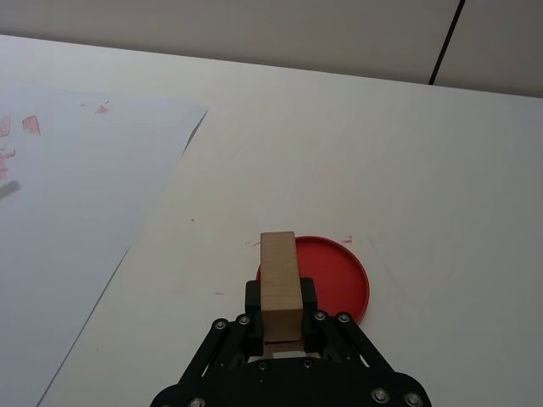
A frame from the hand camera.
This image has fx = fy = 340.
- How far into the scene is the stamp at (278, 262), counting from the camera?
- 16.6 centimetres
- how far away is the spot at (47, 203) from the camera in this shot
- 23.9 centimetres
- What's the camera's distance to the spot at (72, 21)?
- 38.3 centimetres
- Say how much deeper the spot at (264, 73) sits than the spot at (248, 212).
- 11.2 centimetres
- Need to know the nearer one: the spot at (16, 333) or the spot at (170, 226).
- the spot at (16, 333)
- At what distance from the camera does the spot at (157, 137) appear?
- 28.8 centimetres
